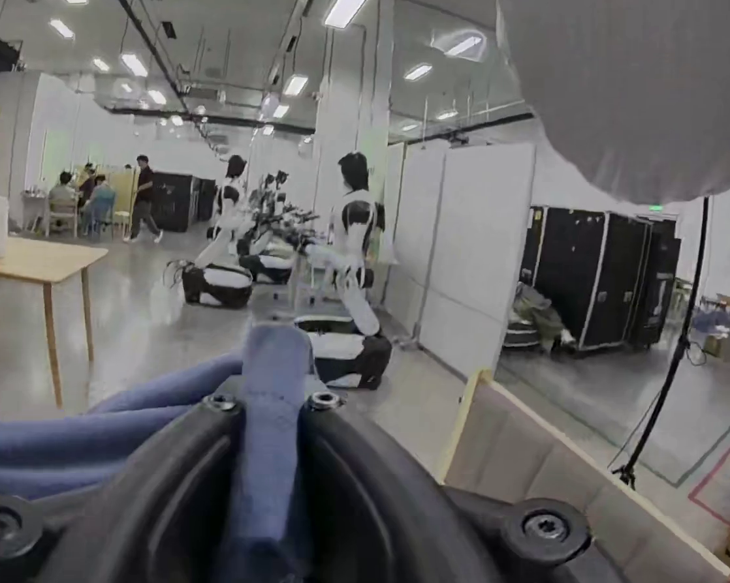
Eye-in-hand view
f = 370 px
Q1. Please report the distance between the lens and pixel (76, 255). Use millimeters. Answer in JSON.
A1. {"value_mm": 1622}

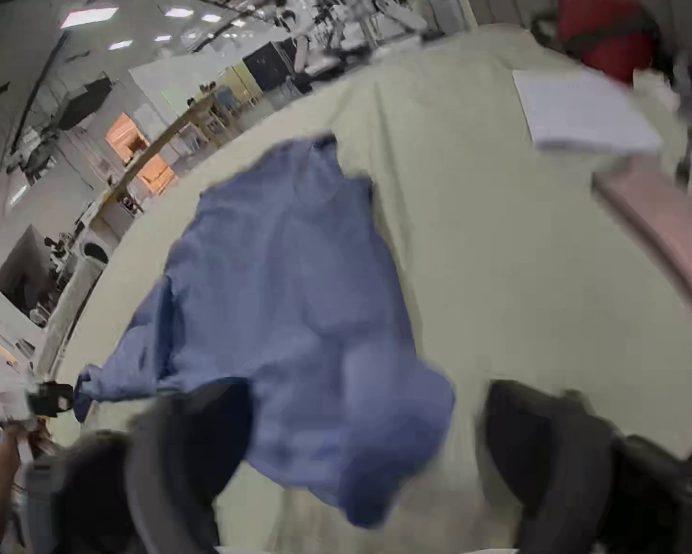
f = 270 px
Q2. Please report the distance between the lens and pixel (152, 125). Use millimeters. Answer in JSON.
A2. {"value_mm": 4940}

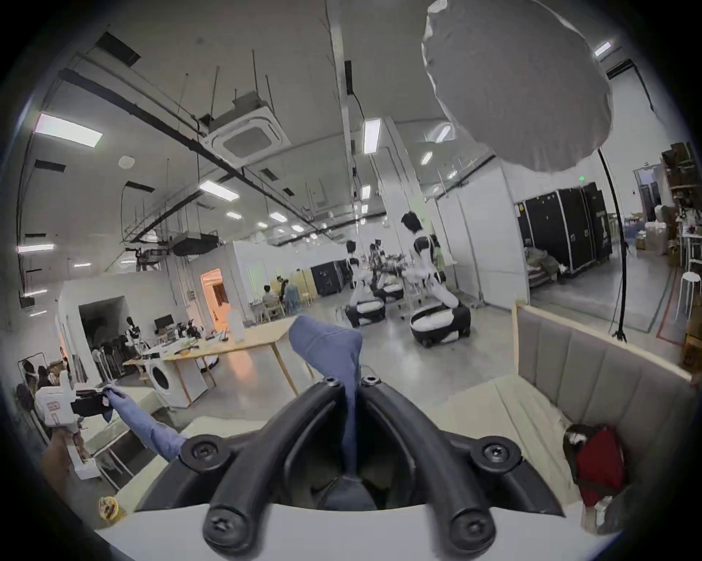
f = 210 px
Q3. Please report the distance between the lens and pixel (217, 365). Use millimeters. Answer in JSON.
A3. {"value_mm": 3374}

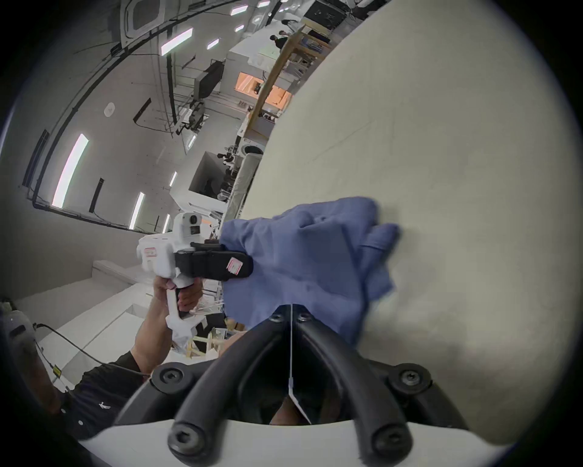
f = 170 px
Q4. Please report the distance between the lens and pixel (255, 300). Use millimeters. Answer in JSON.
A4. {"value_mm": 220}

